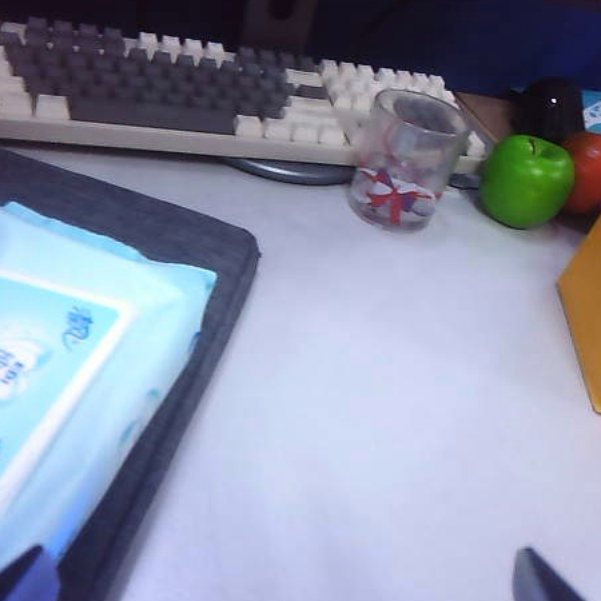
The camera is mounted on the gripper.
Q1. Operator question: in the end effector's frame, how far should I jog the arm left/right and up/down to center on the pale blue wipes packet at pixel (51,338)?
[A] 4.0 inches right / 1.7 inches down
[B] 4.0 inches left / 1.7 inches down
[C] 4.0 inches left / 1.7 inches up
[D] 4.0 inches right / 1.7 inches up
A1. [B] 4.0 inches left / 1.7 inches down

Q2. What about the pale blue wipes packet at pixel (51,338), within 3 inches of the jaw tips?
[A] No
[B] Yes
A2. [A] No

